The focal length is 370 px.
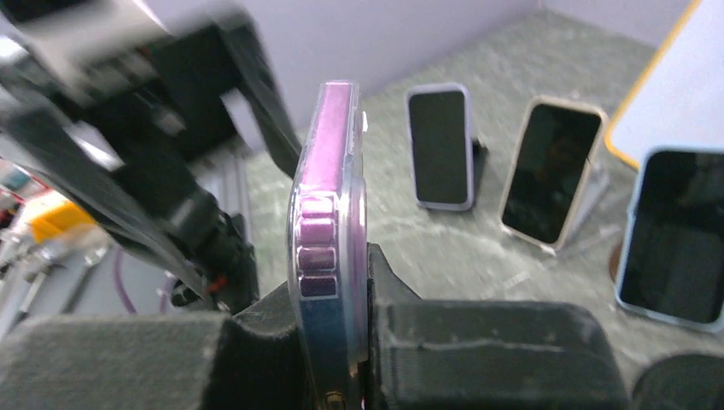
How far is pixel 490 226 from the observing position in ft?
1.519

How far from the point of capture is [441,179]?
47.0 centimetres

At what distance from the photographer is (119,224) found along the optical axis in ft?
0.620

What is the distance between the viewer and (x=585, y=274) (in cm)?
38.5

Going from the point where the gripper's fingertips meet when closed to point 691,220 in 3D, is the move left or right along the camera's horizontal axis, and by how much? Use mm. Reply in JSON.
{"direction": "right", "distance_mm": 263}

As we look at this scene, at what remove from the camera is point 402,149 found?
62.0 centimetres

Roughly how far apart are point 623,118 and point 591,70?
0.199m

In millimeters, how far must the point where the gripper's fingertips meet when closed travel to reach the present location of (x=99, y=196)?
133

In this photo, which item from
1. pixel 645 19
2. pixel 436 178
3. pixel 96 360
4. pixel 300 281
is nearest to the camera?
pixel 96 360

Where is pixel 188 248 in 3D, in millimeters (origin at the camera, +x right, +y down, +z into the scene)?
(-230, 58, 471)

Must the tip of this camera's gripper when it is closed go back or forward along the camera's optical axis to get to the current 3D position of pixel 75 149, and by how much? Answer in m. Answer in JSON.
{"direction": "forward", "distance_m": 0.028}

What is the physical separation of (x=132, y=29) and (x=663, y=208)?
15.51 inches

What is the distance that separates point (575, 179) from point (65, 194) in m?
0.399

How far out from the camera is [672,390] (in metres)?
0.289

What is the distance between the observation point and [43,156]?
169mm

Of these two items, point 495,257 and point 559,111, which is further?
point 495,257

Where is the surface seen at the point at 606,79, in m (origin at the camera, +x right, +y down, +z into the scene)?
(0.366, -0.191, 0.564)

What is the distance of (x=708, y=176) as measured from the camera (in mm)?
280

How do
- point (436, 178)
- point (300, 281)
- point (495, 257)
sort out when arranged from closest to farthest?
point (300, 281)
point (495, 257)
point (436, 178)

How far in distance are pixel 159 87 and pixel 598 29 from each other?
2.398 ft

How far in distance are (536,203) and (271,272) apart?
36.7 cm

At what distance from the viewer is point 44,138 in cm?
16.9

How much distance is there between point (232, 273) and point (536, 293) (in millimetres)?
410

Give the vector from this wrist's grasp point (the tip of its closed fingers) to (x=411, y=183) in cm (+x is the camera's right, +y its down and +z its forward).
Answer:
(7.0, -4.9, 41.3)

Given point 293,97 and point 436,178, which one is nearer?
point 436,178

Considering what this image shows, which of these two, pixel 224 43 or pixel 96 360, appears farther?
pixel 224 43

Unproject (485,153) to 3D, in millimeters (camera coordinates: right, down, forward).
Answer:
(170, -73, 540)
